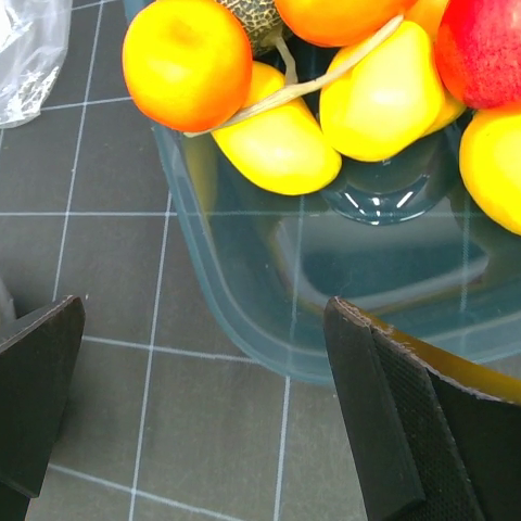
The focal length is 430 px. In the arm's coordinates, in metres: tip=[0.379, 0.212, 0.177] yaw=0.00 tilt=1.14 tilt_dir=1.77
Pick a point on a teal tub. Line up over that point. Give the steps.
Teal tub: pixel (294, 315)
Where the gripper would land: (266, 327)
Offset right in the image ≈ 0.000 m
Offset up in the image ≈ 0.013 m
Image right, in the arm's axes = (cos(yaw), sin(yaw)) = (cos(0.00), sin(0.00)) = (1.000, 0.000)
Image up, in the arm's axes = (-sin(yaw), cos(yaw)) = (0.000, 1.000)
Move = offset right · image right + offset up · image up = 0.000 · (1.000, 0.000) + 0.013 · (0.000, 1.000) = (0.000, 0.013) m
New position = tip + move = (0.379, 0.212) + (0.000, 0.013) = (0.379, 0.225) m
Length of the move = √(0.000² + 0.013²) = 0.013 m
Lined up before moving (within 0.02 m)? 0.013 < 0.02, so yes
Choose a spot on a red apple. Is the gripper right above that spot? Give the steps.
Red apple: pixel (500, 49)
Where the gripper would land: (266, 327)
Offset right in the image ≈ 0.116 m
Offset up in the image ≈ 0.117 m
Image right, in the arm's axes = (cos(yaw), sin(yaw)) = (cos(0.00), sin(0.00)) = (1.000, 0.000)
Image up, in the arm's axes = (-sin(yaw), cos(yaw)) = (0.000, 1.000)
Move = offset right · image right + offset up · image up = 0.116 · (1.000, 0.000) + 0.117 · (0.000, 1.000) = (0.116, 0.117) m
New position = tip + move = (0.379, 0.212) + (0.116, 0.117) = (0.495, 0.329) m
Length of the move = √(0.116² + 0.117²) = 0.165 m
Lined up (within 0.02 m)? 0.165 ≥ 0.02, so no
